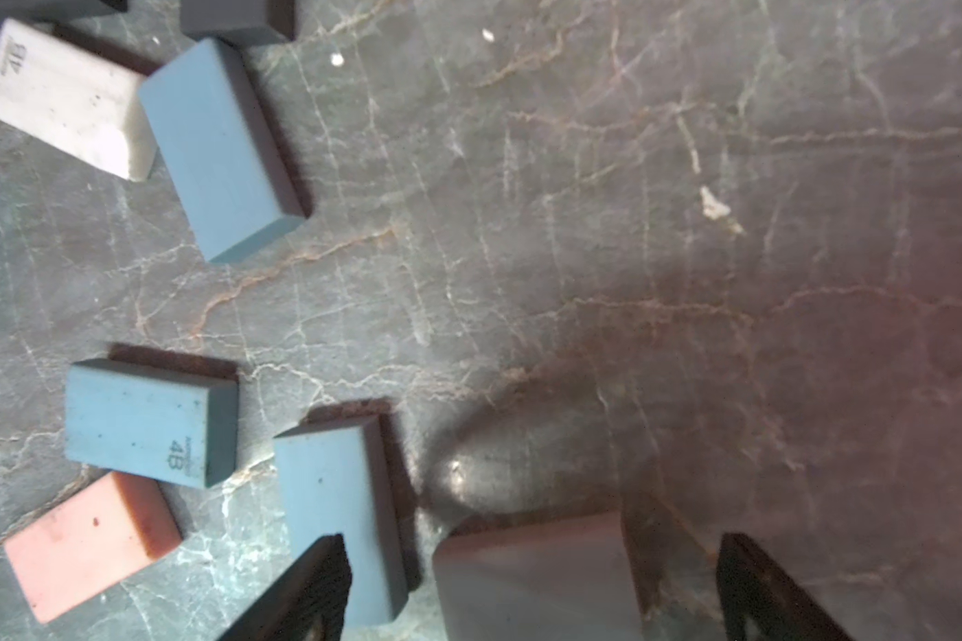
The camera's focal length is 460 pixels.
Q: Planning a pinch grasp on the blue-grey eraser seen at (198, 98): how wide is it?
1) 1.0 inches
2) 1.9 inches
A: 1)
Q: How far apart, point to point, are the blue-grey eraser seen at (198, 98) and the salmon eraser seen at (107, 532)?
1) 4.3 inches
2) 2.5 inches
A: 1)
